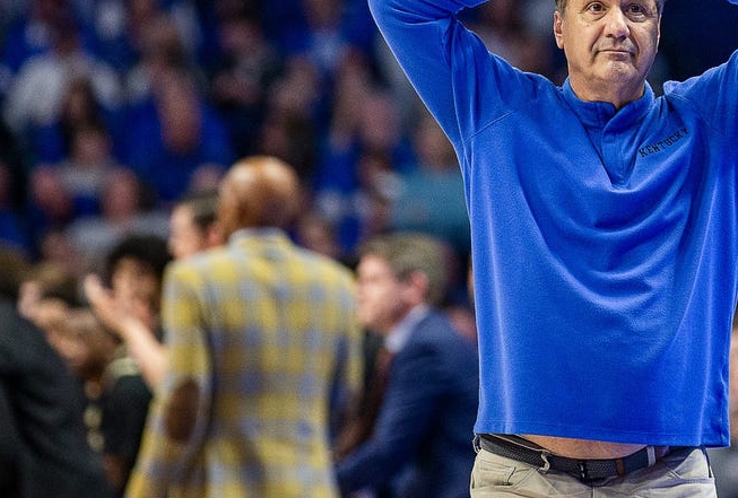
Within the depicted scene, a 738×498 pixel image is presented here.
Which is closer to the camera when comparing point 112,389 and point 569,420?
point 569,420

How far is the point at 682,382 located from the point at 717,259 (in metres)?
0.34

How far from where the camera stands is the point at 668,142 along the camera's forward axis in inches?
267

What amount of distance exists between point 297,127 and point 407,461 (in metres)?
9.16

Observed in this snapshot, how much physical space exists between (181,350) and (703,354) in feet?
14.6

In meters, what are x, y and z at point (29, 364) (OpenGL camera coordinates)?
(-1.05, -0.36, -11.47)

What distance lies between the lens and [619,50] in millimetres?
6744

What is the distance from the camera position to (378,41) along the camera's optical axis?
77.0 feet

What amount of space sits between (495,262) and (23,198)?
15.0 metres

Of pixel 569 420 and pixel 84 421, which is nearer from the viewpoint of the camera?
pixel 569 420

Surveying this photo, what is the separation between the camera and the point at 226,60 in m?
23.3

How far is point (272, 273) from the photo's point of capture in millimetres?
11257

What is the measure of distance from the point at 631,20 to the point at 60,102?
15.5 m

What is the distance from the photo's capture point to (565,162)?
22.0 feet

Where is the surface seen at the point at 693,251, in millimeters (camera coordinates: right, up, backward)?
(586, -4, -6653)

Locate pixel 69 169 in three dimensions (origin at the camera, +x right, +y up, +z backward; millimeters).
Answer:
(-1696, 448, -20912)

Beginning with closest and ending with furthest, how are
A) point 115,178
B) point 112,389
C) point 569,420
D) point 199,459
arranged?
1. point 569,420
2. point 199,459
3. point 112,389
4. point 115,178

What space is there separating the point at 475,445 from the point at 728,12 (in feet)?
61.7

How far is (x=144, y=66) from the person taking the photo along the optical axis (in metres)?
22.5

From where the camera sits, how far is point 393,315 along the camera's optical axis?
511 inches

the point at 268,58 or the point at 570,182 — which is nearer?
the point at 570,182

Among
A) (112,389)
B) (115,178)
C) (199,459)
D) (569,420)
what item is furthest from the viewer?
(115,178)

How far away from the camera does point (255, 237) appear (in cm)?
1138
